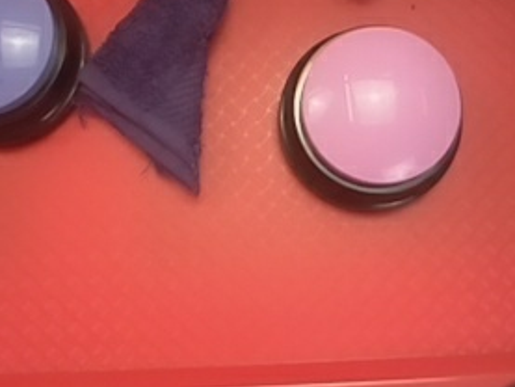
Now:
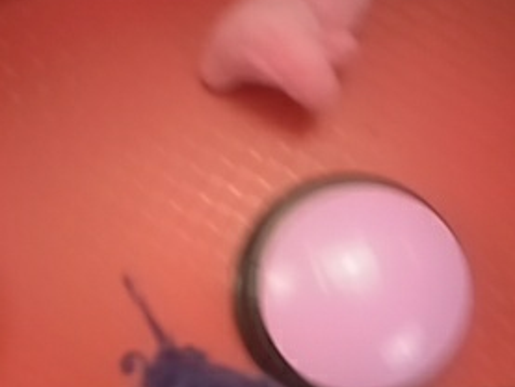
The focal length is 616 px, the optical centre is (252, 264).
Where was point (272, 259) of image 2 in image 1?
[316, 65]
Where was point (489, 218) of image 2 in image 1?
[490, 94]
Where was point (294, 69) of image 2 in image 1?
out of view
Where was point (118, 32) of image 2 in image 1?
out of view
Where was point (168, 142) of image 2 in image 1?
out of view
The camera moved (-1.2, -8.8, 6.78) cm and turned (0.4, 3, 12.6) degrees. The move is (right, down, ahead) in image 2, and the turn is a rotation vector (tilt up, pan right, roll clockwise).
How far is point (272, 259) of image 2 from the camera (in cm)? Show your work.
In image 1: (316, 65)
Lens distortion: small
Corrected for the turn = (316, 65) rotated by (-0.4, -3, -12.6) degrees = (239, 65)
Parallax in y = 65 − 259 = -194 px
Pixels from centre = 65 − 264 = -199 px
Depth = (focal length × move down − pixels from centre × move ahead) / parallax = (616 × (-8.8) − (-199) × 6.78) / (-194) = (-5420.8 − (-1349.22)) / (-194) = -4071.58 / (-194) = 21.0 cm
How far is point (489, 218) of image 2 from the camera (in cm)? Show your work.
In image 1: (490, 94)
Lens distortion: small
Corrected for the turn = (490, 94) rotated by (-0.4, -3, -12.6) degrees = (412, 58)
Parallax in y = 58 − 218 = -160 px
Pixels from centre = 58 − 264 = -206 px
Depth = (focal length × move down − pixels from centre × move ahead) / parallax = (616 × (-8.8) − (-206) × 6.78) / (-160) = (-5420.8 − (-1396.68)) / (-160) = -4024.12 / (-160) = 25.2 cm
